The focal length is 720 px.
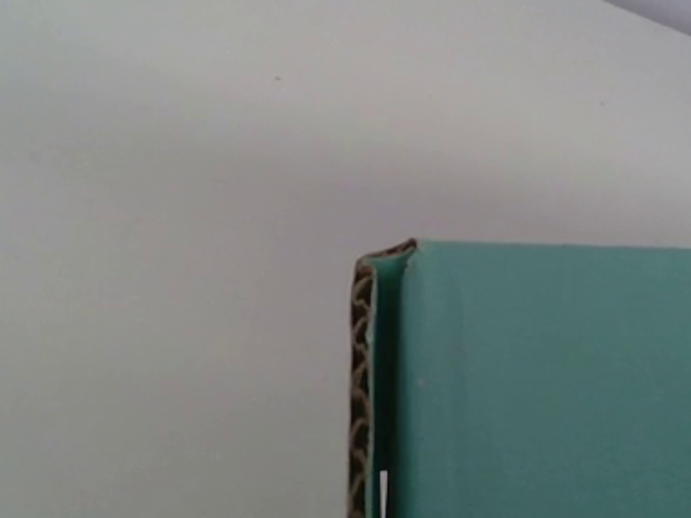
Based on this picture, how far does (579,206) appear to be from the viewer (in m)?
0.355

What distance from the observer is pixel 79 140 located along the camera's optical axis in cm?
28.4

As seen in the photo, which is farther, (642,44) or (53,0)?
(642,44)

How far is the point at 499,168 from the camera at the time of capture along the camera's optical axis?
0.351 m

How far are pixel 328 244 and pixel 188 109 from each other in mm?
84

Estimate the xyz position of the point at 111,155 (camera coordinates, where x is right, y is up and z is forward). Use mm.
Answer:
(-90, 40, 285)

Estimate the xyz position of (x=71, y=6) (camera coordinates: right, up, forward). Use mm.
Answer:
(-118, 109, 322)

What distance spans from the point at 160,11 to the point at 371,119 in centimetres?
10.8

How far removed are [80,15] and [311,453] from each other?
21.5 cm

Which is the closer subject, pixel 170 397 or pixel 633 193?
pixel 170 397

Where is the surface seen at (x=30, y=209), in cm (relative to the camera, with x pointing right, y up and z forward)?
(-11.2, 1.7, 26.1)

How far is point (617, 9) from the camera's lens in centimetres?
47.3

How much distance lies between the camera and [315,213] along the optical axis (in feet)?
0.986

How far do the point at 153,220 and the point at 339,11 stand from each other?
0.555 feet

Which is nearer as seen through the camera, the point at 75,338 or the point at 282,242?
the point at 75,338

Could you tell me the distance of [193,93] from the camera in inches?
12.46

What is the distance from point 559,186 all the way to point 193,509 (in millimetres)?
238

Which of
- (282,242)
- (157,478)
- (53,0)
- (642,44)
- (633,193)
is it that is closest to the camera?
(157,478)

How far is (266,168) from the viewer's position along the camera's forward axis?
0.305 meters

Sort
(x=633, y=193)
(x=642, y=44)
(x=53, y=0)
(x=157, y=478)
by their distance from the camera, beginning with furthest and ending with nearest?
(x=642, y=44)
(x=633, y=193)
(x=53, y=0)
(x=157, y=478)

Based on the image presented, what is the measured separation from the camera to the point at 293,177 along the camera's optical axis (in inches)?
12.11

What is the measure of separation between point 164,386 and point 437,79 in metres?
0.220

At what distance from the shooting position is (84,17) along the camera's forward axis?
1.053 ft
